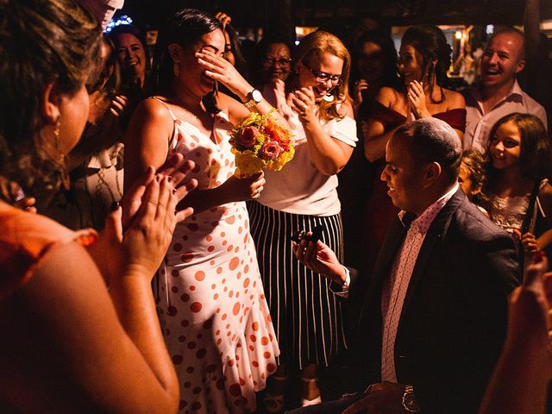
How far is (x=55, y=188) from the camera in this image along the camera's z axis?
1315mm

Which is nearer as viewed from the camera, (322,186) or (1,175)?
(1,175)

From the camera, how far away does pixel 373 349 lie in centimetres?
227

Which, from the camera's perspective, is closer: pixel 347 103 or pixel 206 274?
pixel 206 274

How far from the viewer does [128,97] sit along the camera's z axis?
2900 millimetres

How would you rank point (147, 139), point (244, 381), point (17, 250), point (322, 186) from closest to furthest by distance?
point (17, 250), point (147, 139), point (244, 381), point (322, 186)

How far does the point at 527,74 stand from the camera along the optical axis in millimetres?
4332

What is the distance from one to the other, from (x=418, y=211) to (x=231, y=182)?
0.81 metres

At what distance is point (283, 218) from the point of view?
3.04 m

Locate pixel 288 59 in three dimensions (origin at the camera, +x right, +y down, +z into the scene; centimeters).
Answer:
(9, -103, 377)

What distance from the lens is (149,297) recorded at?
121 cm

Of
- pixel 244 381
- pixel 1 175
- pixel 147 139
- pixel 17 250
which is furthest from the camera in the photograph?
pixel 244 381

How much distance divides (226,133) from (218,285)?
0.72 m

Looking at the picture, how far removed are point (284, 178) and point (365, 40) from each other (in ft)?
4.99

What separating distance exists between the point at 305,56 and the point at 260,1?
13.4 ft

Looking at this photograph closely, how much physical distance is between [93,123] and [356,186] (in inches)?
71.2

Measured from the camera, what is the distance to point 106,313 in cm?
95

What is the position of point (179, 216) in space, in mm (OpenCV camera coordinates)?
(-269, 25, 1502)

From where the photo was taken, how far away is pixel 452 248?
193 centimetres

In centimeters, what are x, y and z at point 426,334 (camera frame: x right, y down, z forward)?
(54, 46, 195)

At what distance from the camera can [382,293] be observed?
7.52ft

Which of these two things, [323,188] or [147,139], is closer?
[147,139]

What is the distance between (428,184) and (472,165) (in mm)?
1354
